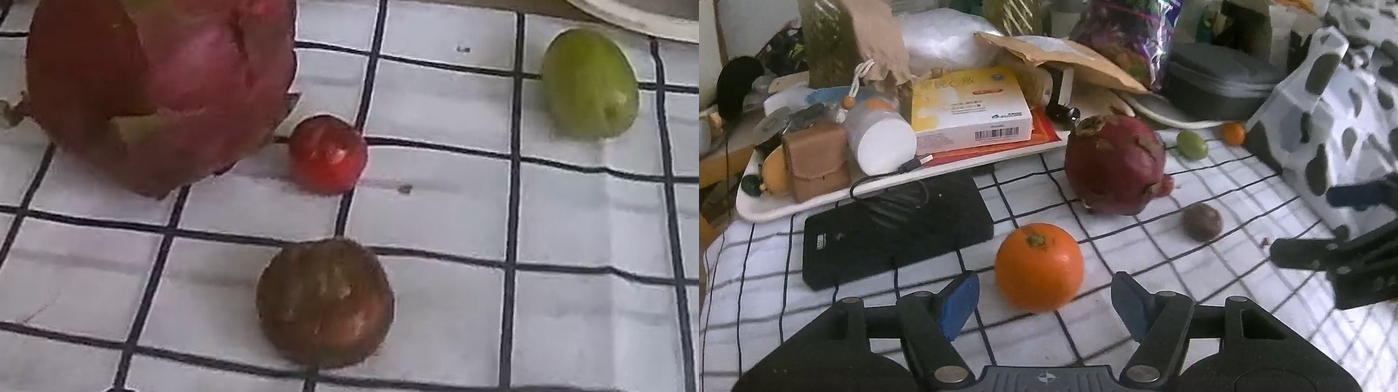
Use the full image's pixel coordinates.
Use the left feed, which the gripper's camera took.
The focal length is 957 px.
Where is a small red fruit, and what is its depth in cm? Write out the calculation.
Pixel: (329, 153)
Opposite edges: (288, 137), (362, 174)
Size in pixels = √((362 − 288)² + (174 − 137)²) = 83 px
Actual size ≈ 2.3 cm
Distance = focal length × actual size ÷ size in pixels = 957 × 2.3 ÷ 83 = 26.5 cm
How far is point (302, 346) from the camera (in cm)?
21.7
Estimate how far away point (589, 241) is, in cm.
25.6
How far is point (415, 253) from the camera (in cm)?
25.1
